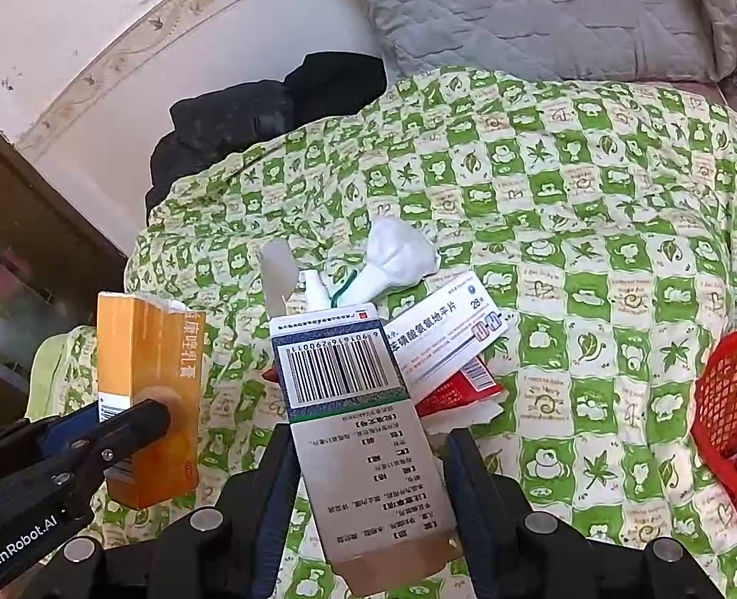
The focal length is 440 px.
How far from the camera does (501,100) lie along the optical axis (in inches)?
18.97

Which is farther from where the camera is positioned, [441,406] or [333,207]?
[333,207]

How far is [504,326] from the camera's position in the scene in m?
0.300

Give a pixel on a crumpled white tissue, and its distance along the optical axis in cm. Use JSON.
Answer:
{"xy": [395, 259], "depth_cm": 34.3}

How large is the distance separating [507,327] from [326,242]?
12.90 inches

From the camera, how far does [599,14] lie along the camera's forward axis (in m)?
0.454

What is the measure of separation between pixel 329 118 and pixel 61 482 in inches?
27.12

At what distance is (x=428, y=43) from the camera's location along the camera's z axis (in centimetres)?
56.7

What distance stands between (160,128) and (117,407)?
103.0cm

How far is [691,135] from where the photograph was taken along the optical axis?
16.68 inches

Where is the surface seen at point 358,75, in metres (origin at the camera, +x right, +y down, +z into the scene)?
(-0.017, -0.403, 0.713)

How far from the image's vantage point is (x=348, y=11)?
26.56 inches

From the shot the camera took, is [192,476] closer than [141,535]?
Yes

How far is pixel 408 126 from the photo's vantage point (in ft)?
1.928

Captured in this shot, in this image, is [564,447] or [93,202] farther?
[93,202]

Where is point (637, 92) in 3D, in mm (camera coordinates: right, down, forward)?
(347, -274, 444)

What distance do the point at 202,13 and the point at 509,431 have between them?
904mm

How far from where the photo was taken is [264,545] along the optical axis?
0.072 m
